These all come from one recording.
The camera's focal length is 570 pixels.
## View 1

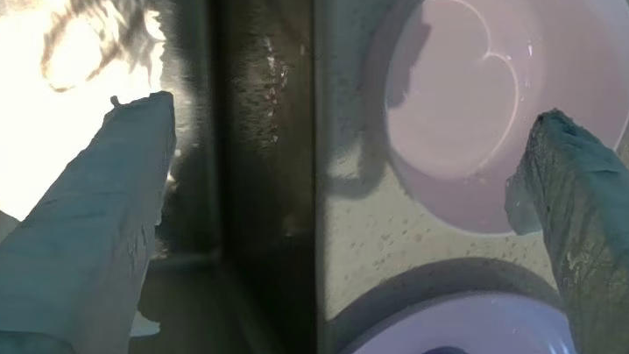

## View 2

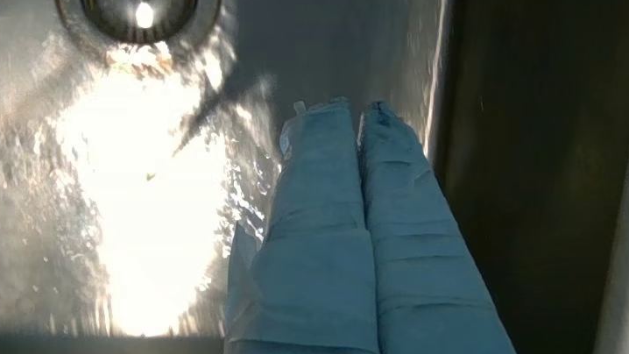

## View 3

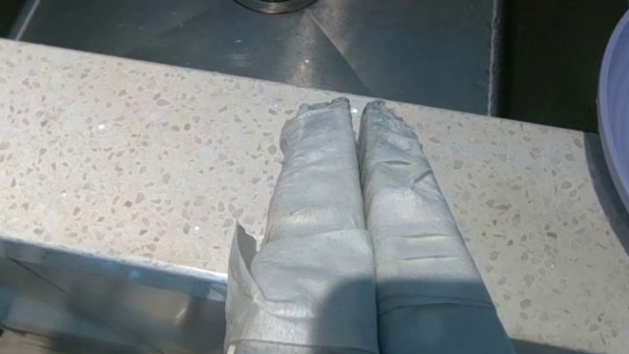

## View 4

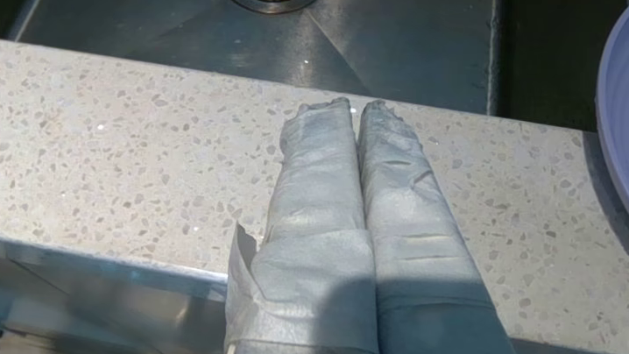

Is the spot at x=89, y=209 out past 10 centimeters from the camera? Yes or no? Yes.
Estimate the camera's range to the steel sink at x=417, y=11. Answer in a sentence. Its depth is about 57.7 centimeters.
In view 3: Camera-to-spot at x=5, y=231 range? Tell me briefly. Maybe 23.8 centimeters.
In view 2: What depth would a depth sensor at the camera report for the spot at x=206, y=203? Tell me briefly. 45.0 centimeters or so.
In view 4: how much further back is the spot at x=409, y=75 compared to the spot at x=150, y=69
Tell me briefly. By about 27.0 centimeters.
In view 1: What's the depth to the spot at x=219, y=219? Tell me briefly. Roughly 45.8 centimeters.
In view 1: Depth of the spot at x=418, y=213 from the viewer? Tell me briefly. Close to 27.6 centimeters.
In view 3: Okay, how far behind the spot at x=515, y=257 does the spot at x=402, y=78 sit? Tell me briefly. 30.9 centimeters.
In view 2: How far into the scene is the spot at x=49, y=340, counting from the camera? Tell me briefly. Around 43.2 centimeters.
